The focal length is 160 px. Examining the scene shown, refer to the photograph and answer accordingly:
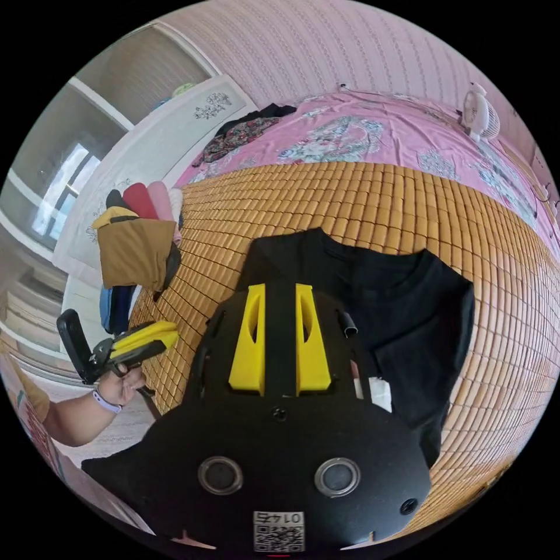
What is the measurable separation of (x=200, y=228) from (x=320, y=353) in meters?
0.500

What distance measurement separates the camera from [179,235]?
0.457 metres

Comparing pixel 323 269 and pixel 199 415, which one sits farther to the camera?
pixel 323 269

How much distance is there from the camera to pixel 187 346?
31.1 centimetres

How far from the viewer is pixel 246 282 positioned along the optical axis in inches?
11.79

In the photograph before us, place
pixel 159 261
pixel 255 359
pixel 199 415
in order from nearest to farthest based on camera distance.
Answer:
pixel 199 415, pixel 255 359, pixel 159 261

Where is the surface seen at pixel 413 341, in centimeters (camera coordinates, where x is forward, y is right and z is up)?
(16.3, 17.4, -7.2)

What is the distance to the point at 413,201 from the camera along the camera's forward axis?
216 millimetres

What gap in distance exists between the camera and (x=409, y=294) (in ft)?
0.596

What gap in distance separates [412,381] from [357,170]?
0.411 meters

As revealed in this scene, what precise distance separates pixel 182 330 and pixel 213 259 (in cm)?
18.2

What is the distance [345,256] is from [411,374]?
192 millimetres

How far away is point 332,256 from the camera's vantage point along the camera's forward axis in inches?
9.73

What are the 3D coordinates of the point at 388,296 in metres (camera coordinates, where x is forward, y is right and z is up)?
(0.194, 0.150, -0.015)

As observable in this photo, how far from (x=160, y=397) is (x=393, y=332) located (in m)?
0.534

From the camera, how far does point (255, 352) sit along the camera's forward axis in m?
0.069

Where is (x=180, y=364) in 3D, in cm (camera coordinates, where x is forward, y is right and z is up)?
(30.8, -22.2, -17.8)

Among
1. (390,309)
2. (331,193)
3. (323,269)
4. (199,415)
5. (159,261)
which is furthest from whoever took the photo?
(159,261)

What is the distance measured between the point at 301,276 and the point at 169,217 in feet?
1.664

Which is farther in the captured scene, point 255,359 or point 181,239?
point 181,239

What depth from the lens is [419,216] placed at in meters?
0.204

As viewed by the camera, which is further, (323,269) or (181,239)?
(181,239)

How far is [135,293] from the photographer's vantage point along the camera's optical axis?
514 millimetres
